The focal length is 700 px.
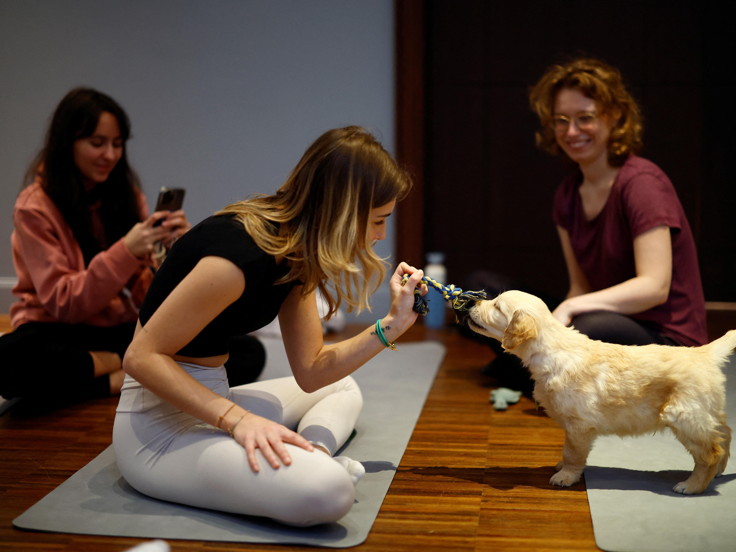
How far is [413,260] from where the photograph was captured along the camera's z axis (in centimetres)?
427

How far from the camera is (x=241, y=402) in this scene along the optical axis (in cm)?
205

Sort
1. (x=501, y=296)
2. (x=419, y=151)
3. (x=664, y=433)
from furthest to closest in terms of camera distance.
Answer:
(x=419, y=151) > (x=664, y=433) > (x=501, y=296)

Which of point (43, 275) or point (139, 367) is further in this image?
point (43, 275)

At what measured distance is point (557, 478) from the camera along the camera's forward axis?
194 centimetres

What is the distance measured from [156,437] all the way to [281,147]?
2.78 meters

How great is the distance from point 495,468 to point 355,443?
1.54 ft

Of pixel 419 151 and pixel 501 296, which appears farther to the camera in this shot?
pixel 419 151

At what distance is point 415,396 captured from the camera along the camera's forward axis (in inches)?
111

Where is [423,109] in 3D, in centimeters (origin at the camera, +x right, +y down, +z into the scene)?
(34, -102, 427)

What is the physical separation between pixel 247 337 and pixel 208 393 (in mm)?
1234

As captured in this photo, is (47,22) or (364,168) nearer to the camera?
(364,168)

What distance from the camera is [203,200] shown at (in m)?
4.36

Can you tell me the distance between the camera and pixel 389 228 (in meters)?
4.32

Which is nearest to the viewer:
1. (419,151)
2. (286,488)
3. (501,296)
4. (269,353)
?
(286,488)

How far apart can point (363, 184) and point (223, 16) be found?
299 centimetres

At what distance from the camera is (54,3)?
4.25 m

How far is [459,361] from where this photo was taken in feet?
11.1

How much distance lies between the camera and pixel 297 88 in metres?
4.22

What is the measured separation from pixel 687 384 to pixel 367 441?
39.9 inches

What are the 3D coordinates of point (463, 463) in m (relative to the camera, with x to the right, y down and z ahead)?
(0.29, 0.58, 2.13)

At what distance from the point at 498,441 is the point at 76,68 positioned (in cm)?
349

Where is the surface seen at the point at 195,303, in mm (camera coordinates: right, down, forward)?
(-395, 64, 1596)
